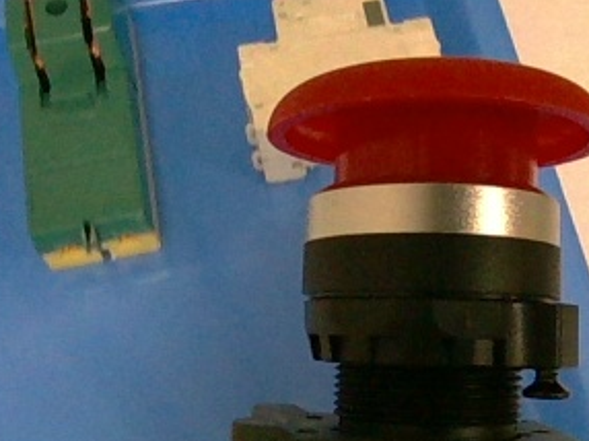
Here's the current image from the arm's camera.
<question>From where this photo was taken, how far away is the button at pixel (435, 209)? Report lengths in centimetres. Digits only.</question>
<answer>8.0</answer>
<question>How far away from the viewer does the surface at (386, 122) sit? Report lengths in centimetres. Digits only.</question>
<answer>8.4</answer>
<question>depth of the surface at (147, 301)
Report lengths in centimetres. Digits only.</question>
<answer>31.2</answer>
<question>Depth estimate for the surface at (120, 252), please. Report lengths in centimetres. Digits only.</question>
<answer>31.7</answer>
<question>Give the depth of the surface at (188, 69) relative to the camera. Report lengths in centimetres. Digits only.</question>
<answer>37.0</answer>
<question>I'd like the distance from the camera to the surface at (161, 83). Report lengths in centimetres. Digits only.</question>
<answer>36.7</answer>
